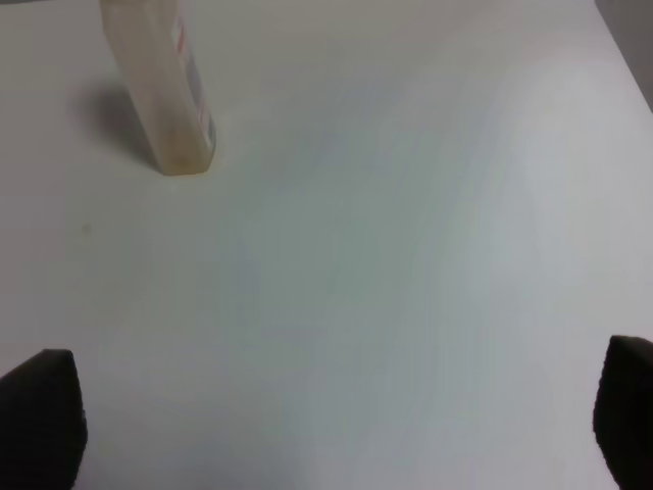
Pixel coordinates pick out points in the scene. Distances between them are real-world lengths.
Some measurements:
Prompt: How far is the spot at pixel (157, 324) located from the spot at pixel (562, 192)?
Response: 32.4 cm

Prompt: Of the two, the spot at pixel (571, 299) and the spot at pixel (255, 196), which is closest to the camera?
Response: the spot at pixel (571, 299)

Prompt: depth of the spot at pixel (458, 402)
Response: 38.6 cm

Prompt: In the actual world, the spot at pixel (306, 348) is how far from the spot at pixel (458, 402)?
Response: 10.4 cm

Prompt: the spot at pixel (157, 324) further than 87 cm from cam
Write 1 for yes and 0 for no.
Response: 0

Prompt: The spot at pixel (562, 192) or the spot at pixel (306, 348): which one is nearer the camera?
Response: the spot at pixel (306, 348)

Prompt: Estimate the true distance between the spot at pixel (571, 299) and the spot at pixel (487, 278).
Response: 5.8 cm

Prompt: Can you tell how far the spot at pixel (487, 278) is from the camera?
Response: 44.2 cm

